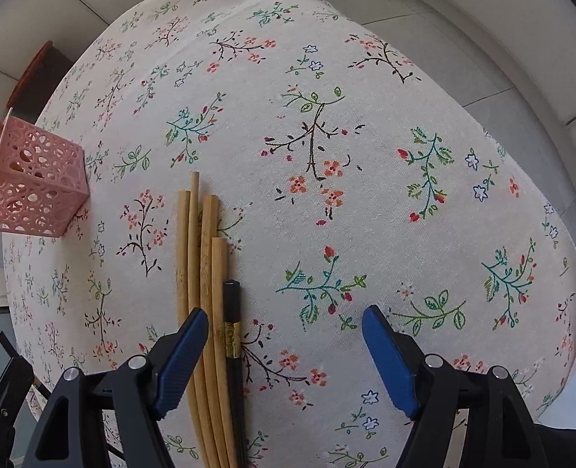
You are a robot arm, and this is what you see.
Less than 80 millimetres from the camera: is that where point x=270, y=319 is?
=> no
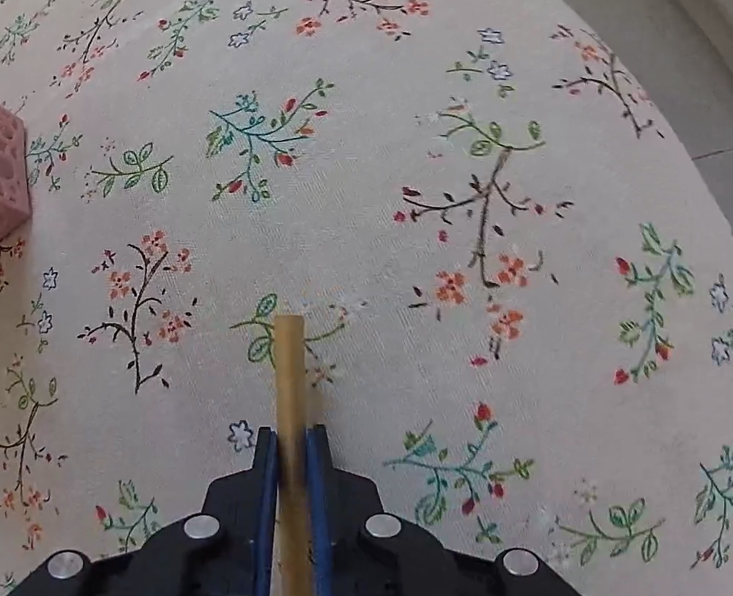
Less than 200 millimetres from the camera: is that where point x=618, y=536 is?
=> yes
